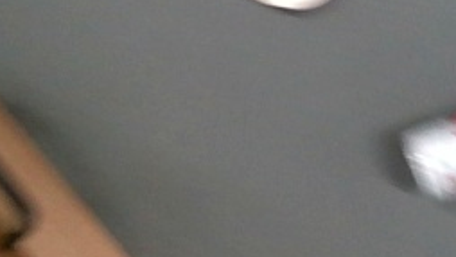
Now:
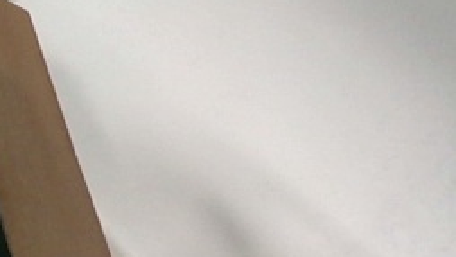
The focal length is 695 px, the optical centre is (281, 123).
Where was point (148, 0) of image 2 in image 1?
out of view
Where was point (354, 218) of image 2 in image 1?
out of view
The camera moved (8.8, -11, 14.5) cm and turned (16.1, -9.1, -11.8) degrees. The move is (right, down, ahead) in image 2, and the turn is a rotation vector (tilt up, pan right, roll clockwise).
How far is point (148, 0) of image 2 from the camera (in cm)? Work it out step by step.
Same point in image 1: out of view, so can't triangulate
Depth ≈ 45.8 cm
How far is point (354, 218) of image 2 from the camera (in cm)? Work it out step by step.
Same point in image 1: out of view, so can't triangulate
Depth ≈ 39.9 cm
